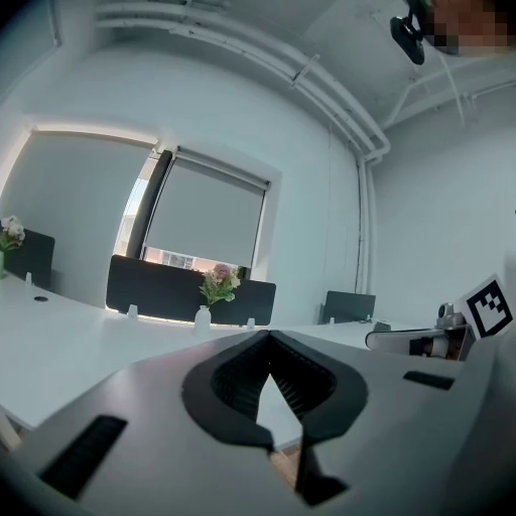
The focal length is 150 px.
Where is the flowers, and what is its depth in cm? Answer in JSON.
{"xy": [218, 285], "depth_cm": 54.8}
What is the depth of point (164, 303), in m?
0.555
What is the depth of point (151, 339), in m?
0.396
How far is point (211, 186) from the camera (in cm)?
91.6
